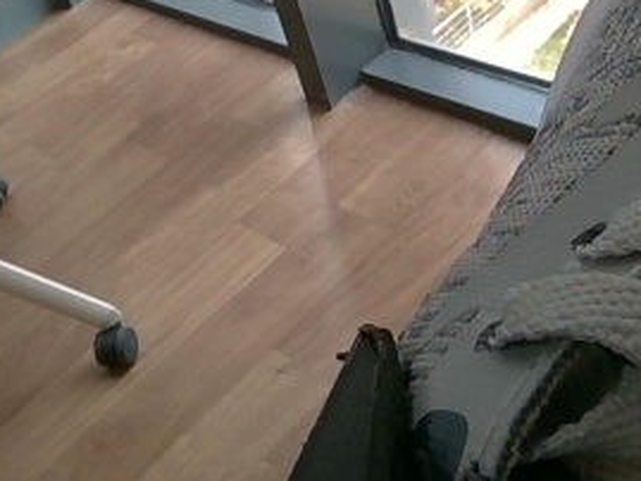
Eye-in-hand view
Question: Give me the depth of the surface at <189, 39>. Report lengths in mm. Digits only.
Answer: 1760

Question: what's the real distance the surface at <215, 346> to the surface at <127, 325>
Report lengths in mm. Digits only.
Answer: 113

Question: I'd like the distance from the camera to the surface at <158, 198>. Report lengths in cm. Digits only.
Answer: 140.1

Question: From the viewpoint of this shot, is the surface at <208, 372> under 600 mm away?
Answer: No

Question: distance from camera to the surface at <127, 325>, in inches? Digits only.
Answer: 45.9

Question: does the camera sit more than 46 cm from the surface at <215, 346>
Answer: Yes

